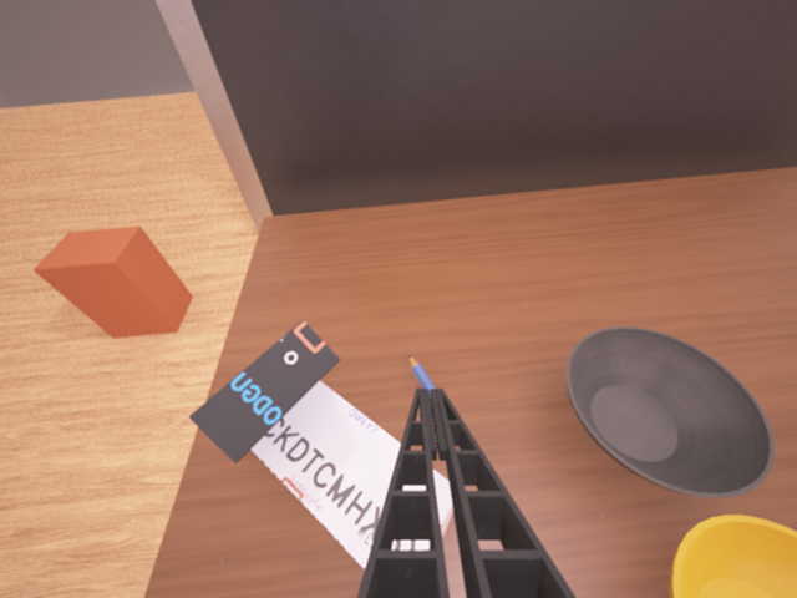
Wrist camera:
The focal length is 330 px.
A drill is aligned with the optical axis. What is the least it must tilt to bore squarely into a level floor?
42 degrees
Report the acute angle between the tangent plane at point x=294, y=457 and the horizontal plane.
0 degrees
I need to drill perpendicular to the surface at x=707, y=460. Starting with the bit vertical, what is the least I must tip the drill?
50 degrees
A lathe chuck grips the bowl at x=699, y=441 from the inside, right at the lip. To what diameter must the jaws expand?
4 inches
